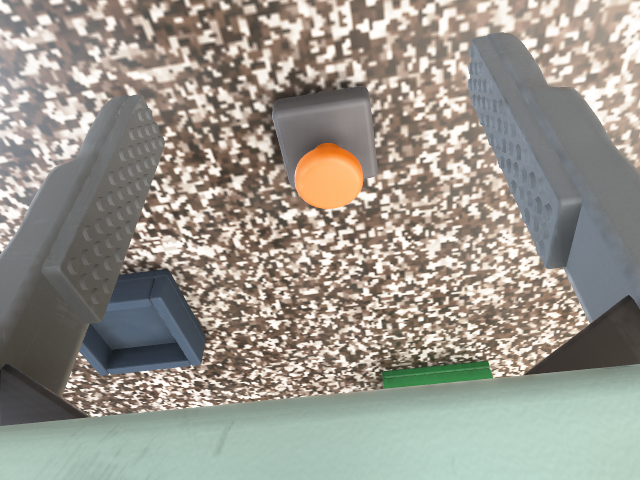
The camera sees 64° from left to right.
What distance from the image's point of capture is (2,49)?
0.870 ft

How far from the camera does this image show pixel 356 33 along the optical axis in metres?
0.262

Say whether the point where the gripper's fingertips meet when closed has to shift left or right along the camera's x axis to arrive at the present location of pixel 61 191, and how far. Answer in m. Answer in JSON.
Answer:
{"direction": "left", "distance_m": 0.048}

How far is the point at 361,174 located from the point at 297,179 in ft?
0.109

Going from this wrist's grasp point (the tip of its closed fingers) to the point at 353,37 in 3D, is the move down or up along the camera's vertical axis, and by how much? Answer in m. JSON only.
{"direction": "up", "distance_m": 0.068}

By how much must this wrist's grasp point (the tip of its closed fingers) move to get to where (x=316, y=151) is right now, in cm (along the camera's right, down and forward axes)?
(0.2, -0.8, 12.8)

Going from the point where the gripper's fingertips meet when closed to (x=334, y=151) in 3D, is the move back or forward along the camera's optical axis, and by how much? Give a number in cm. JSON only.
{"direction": "forward", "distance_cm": 12.7}

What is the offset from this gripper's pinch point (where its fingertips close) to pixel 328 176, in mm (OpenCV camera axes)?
(8, 5, 131)

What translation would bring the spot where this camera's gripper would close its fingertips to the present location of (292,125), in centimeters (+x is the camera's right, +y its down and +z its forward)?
(-1.2, -2.6, 14.9)

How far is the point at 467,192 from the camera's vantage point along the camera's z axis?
336 mm

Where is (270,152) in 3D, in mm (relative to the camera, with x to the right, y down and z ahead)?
(-30, -54, 312)

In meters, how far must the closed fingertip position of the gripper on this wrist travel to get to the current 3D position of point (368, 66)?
0.158

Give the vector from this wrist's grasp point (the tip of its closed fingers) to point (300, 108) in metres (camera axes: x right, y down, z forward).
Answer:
(-0.007, -0.034, 0.144)

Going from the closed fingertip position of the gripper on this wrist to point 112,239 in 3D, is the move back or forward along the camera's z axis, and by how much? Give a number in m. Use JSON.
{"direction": "back", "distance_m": 0.027}

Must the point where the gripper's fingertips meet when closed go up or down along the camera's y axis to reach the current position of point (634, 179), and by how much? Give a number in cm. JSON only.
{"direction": "down", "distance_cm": 2.8}

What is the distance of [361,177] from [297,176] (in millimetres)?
33

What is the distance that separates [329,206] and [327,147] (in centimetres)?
3.3

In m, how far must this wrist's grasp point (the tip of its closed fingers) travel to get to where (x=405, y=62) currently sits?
0.163

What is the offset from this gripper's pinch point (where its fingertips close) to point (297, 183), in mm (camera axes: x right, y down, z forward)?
(-8, 8, 135)

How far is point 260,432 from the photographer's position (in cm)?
4.2
